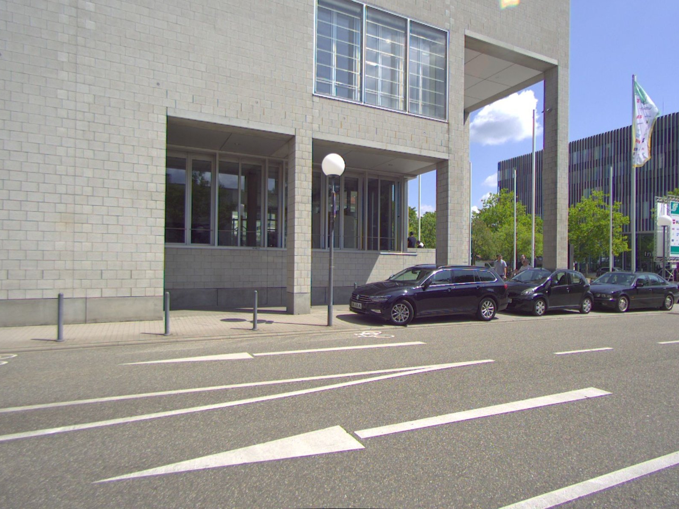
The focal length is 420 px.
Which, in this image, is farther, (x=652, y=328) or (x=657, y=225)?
(x=657, y=225)

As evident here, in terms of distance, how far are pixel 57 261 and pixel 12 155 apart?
227cm

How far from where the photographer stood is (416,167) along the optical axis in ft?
52.1

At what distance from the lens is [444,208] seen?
45.8ft

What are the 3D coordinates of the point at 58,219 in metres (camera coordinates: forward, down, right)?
(9.19, -0.73, -6.12)

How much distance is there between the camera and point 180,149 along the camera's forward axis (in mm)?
13152

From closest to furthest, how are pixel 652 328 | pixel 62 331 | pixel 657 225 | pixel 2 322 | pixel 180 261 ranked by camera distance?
pixel 62 331 < pixel 2 322 < pixel 652 328 < pixel 180 261 < pixel 657 225

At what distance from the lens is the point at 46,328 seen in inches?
318

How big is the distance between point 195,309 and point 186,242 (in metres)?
2.61

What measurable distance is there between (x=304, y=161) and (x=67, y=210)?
577 centimetres

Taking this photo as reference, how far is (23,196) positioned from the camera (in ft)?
29.3

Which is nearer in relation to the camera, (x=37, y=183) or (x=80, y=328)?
(x=80, y=328)

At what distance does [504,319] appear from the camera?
36.5ft

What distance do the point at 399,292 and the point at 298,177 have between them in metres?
4.14

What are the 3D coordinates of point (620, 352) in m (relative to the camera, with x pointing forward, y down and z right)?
(6.87, 1.56, 4.66)

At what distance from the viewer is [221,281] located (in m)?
13.3

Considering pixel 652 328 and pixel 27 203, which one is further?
pixel 652 328

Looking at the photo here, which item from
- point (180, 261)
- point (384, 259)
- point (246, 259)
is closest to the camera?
point (180, 261)

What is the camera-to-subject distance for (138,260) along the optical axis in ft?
32.4

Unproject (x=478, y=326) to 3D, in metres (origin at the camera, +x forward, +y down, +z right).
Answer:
(9.72, 1.62, 3.26)

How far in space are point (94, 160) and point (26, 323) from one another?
3610mm

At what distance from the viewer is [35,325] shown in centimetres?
831

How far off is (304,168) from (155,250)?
4383mm
